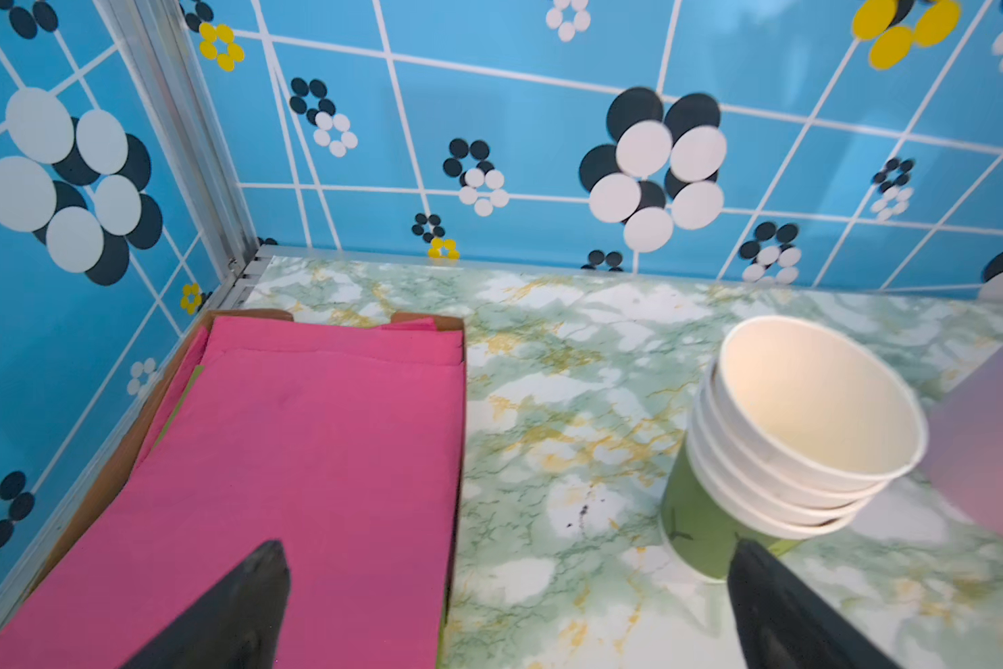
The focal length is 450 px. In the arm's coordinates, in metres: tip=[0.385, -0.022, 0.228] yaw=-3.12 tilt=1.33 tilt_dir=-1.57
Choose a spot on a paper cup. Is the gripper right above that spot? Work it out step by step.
Paper cup: at (822, 411)
Spot straight below the gripper: below the image
Gap right in the image ≈ 0.178 m
Gap up in the image ≈ 0.109 m
Image right, in the arm's axes = (cos(yaw), sin(yaw)) = (cos(-3.12), sin(-3.12)) = (-1.000, -0.022)
Image up, in the arm's axes = (-sin(yaw), cos(yaw)) = (0.022, -1.000)
Move = gap right · image right + gap up · image up = 0.178 · (-1.000, -0.022) + 0.109 · (0.022, -1.000) = (-0.176, -0.113) m
Goal = tip + move = (0.385, -0.022) + (-0.176, -0.113) = (0.209, -0.135) m
Distance to move = √((-0.176)² + (-0.113)²) = 0.209 m
Lined up (within 0.02 m)? 0.209 ≥ 0.02, so no
